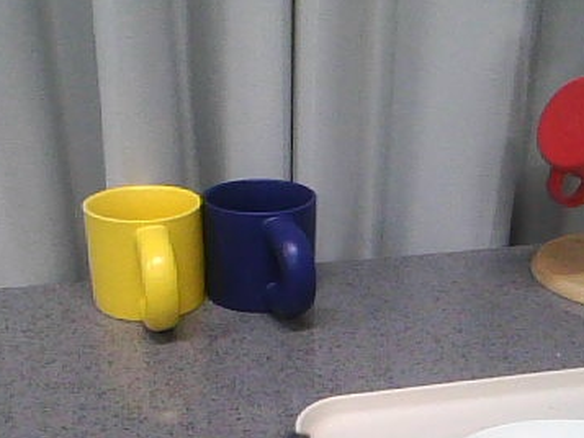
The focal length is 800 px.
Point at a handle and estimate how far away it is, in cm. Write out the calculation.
Location: (154, 242)
Endpoints: (153, 225), (162, 329)
Span in the image = √((162 - 153)² + (329 - 225)²) = 104 px
True span ≈ 7.4 cm
Distance = focal length × true span / span in the image = 800 × 7.4 / 104 = 56.9 cm
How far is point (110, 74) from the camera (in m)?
0.604
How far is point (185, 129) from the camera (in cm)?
66.0
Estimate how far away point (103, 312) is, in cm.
61.9
